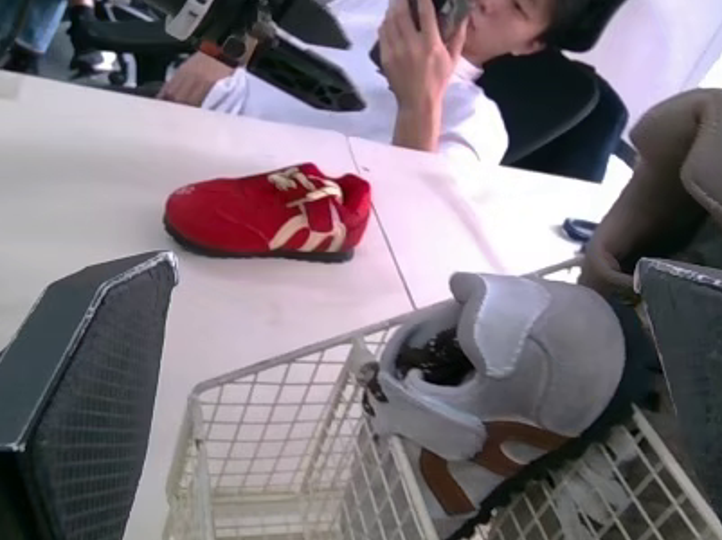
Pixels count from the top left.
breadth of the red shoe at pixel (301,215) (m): 0.07
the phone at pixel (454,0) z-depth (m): 0.82
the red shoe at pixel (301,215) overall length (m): 0.16
